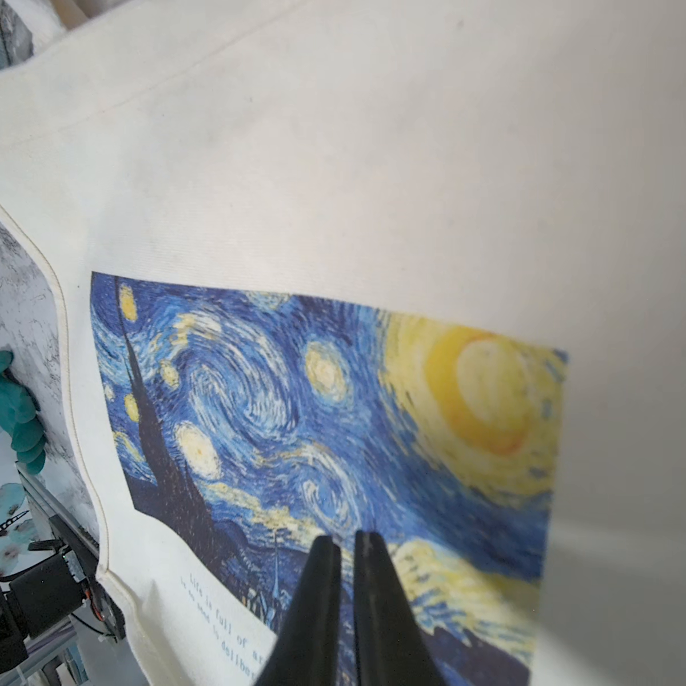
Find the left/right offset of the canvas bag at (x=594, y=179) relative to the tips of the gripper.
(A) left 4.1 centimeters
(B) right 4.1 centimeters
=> (B)
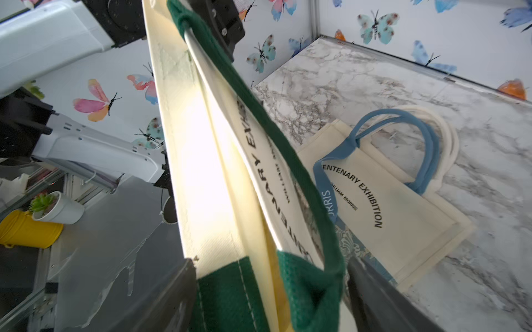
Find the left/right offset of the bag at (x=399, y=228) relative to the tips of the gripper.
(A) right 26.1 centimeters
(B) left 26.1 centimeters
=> (A)
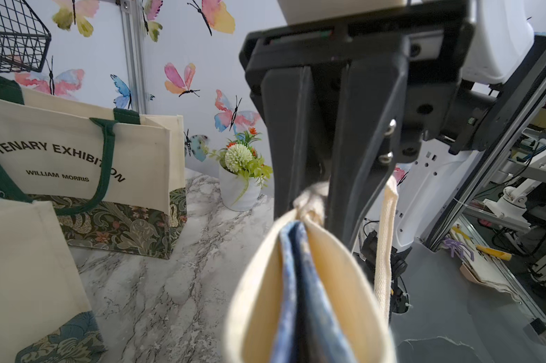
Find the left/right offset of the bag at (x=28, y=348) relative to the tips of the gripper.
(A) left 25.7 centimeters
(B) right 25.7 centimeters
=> (A)
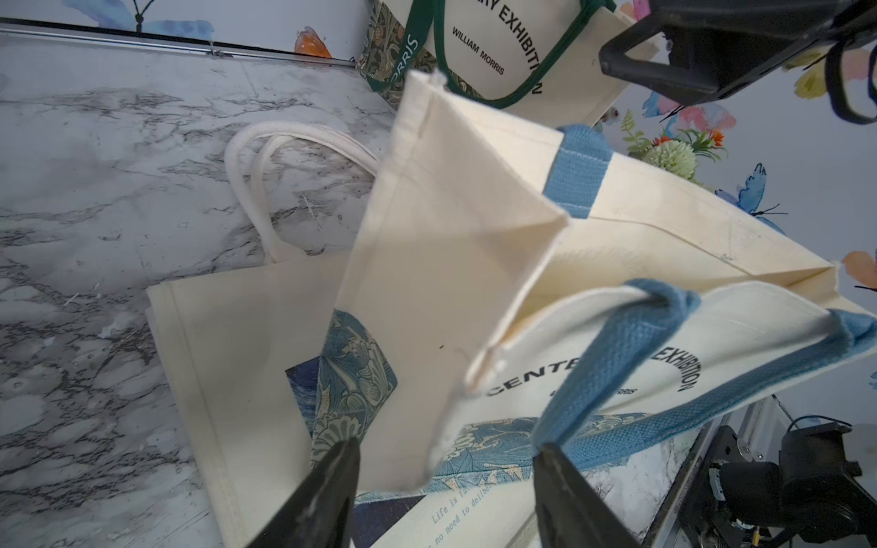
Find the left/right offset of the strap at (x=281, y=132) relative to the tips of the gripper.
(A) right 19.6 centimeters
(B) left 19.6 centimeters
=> (B)
